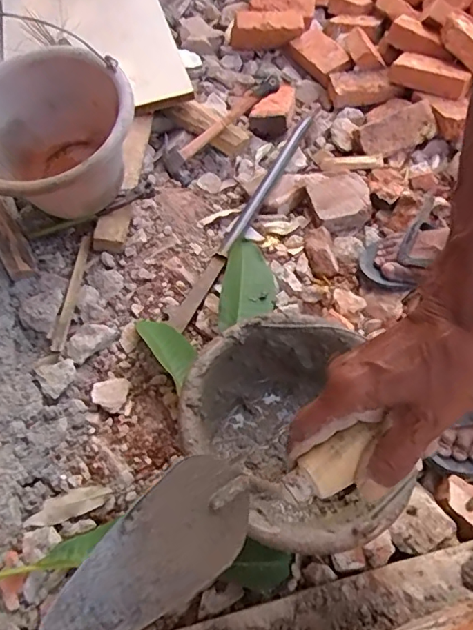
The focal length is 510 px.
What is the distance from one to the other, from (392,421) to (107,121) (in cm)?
74.7

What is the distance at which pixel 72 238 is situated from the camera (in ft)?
2.758

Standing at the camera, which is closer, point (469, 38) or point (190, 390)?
point (190, 390)

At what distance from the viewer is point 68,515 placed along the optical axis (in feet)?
1.986

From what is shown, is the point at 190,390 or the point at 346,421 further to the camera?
the point at 190,390

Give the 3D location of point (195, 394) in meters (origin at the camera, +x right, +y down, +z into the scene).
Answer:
(-0.044, 0.083, 0.542)

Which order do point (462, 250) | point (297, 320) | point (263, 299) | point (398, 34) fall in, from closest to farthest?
point (462, 250) → point (297, 320) → point (263, 299) → point (398, 34)

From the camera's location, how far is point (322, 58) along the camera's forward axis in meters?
1.124

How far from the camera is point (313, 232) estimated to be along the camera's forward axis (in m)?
0.883

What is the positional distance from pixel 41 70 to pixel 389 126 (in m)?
0.646

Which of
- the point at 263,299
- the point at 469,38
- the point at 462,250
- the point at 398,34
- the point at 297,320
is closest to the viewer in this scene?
the point at 462,250

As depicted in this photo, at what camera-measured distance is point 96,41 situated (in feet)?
3.489

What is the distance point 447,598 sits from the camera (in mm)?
572

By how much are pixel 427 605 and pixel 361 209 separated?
0.597 metres

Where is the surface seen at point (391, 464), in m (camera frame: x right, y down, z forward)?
(0.087, 0.083, 0.294)

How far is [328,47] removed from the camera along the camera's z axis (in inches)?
45.28

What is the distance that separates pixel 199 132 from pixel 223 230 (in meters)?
0.235

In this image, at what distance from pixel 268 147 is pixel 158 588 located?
2.865 feet

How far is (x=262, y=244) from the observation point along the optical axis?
883 millimetres

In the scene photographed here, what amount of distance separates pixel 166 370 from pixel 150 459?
0.124 m

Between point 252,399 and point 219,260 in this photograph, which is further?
point 219,260

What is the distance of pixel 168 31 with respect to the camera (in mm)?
1156

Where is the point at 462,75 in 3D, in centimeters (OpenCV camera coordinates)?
(44.3, -46.9, 100.3)
